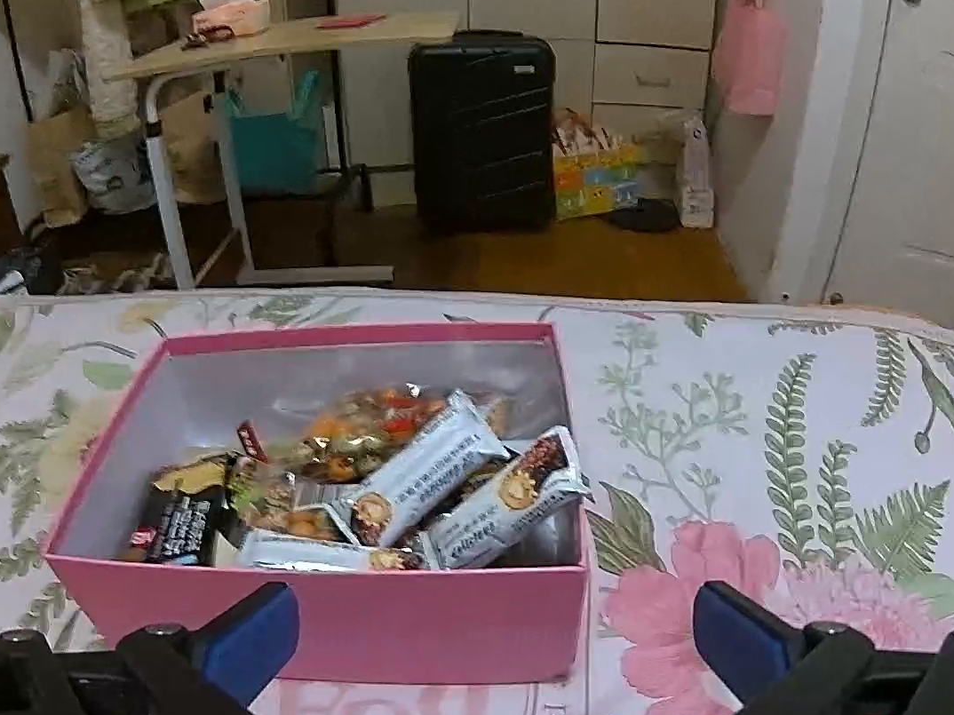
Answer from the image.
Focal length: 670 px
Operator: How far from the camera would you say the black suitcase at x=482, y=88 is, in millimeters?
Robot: Roughly 1458 mm.
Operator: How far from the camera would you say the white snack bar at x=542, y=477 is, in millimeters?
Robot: Roughly 320 mm.
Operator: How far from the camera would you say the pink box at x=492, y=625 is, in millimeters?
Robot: Roughly 316 mm.
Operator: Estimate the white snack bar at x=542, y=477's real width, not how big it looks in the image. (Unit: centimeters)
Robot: Roughly 3.2 cm.
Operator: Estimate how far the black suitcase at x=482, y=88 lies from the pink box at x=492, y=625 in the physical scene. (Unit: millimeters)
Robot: Roughly 1476 mm.
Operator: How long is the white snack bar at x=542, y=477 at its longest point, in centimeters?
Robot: Roughly 8.7 cm.
